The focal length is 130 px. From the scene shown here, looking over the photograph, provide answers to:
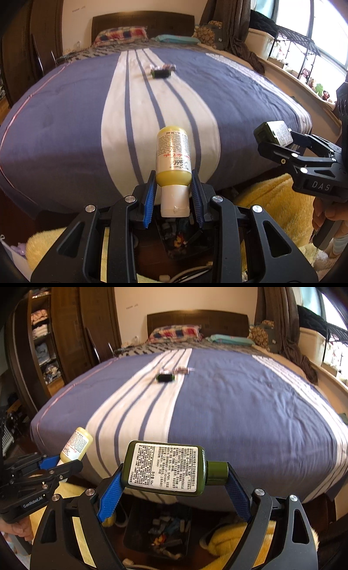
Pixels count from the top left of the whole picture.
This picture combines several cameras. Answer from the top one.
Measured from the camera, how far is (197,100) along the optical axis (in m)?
0.268

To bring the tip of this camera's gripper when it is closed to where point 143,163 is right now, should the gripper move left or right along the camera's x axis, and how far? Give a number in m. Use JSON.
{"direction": "left", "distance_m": 0.048}

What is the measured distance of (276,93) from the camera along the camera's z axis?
18.21 inches

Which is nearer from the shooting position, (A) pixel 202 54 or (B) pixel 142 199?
(B) pixel 142 199

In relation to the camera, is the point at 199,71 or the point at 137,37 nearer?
the point at 199,71

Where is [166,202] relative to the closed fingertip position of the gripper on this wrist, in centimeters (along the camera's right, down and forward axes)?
(-0.6, 1.2, -3.7)

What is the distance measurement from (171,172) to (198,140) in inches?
5.25

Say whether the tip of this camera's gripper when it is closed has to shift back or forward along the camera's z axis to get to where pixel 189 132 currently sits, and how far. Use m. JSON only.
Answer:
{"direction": "forward", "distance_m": 0.089}

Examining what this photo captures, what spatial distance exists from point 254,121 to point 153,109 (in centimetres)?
22.5

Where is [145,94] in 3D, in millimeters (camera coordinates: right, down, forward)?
(-64, -100, 275)

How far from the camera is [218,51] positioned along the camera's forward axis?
1255mm

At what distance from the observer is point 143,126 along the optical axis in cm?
20.9

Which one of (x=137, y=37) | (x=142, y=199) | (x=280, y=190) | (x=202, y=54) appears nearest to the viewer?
(x=142, y=199)

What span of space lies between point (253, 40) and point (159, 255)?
193.5cm

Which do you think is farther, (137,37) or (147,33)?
(147,33)

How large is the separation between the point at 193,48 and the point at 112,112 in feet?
4.018

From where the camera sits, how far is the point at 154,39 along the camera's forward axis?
131.6cm

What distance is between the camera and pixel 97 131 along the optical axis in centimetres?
19.2

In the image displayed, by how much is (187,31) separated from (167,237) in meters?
2.287

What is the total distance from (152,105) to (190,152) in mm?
112

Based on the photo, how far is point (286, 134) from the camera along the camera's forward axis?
12.9cm

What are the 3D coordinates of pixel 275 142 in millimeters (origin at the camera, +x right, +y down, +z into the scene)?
(112, 2, 119)

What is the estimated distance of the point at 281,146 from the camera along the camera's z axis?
0.380 ft

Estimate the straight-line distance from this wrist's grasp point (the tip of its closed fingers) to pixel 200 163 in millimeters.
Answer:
117

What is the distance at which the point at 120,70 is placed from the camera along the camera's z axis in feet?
1.328

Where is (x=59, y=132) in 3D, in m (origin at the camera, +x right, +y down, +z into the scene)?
(-0.215, -0.015, 0.181)

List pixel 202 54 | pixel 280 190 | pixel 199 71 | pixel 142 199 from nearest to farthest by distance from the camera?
pixel 142 199 < pixel 280 190 < pixel 199 71 < pixel 202 54
